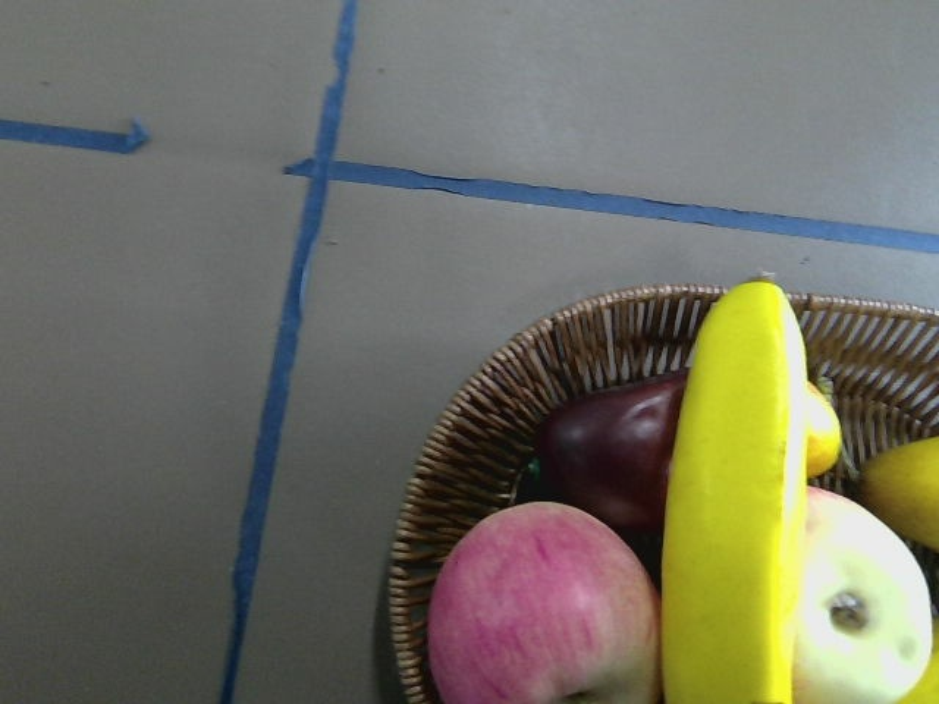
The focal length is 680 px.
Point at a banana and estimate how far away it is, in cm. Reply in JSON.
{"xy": [735, 505], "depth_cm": 20.6}
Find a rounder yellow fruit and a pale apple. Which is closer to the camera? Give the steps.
Rounder yellow fruit: pixel (901, 475), depth ≈ 27.4 cm
Pale apple: pixel (543, 616), depth ≈ 20.9 cm
Depths: 20.9 < 27.4
Answer: pale apple
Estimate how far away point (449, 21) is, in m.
0.353
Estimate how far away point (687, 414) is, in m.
0.230
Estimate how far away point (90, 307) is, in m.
0.313
